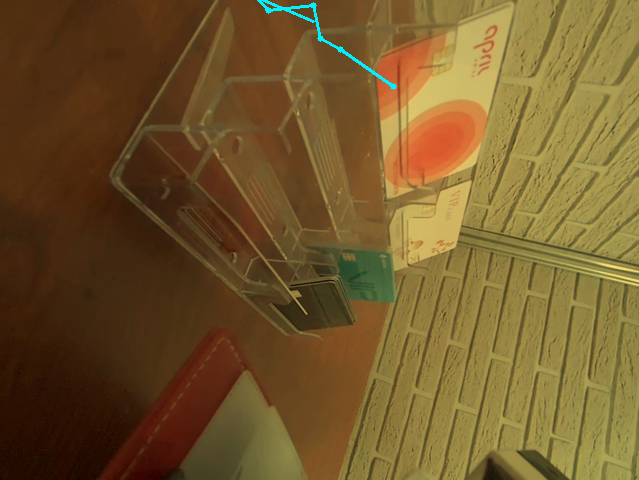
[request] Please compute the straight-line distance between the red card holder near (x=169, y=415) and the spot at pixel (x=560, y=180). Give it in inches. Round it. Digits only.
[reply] 28
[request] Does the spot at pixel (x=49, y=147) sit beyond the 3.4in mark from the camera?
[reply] Yes
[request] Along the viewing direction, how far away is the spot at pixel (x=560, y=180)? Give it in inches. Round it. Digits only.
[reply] 25
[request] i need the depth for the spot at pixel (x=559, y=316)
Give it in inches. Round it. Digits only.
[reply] 30
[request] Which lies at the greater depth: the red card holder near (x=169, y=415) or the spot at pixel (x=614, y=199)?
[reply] spot at pixel (x=614, y=199)
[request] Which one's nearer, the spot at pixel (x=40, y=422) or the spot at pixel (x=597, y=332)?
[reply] spot at pixel (x=40, y=422)
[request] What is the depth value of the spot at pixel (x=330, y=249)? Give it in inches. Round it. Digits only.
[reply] 9
